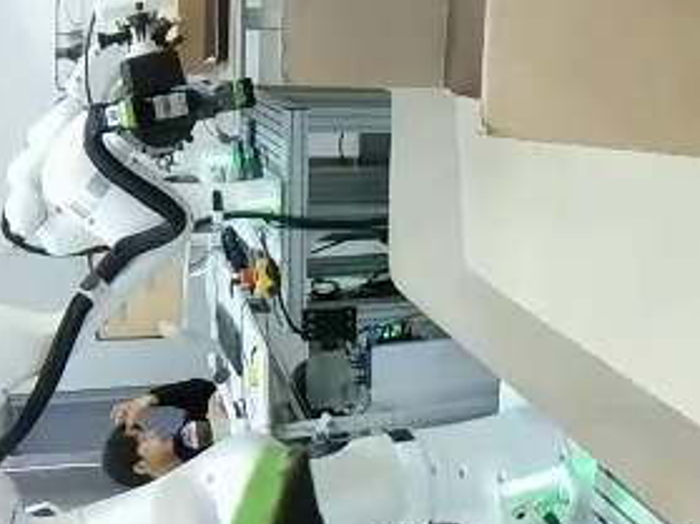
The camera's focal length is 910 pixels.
Could you tell me how far apart point [648, 520] and point [676, 432] really are? Answer: 7.2 in.
Find the depth of point [563, 502]. Answer: 36.8 in.
Would point [676, 432] be farther from the viewpoint than point [593, 445]? Answer: No.
If you stretched a string from point [678, 274] straight to point [590, 91], how long would it be? Answer: 5.7 in.
Guess how far point [648, 520] is from the lens. Answer: 31.4 in.
Could you tell me how far apart point [593, 445] and point [563, 502] really are? Answer: 6.8 in.
Which is closer to where the photo was taken from, point [590, 91] or point [678, 274]? Answer: Point [590, 91].
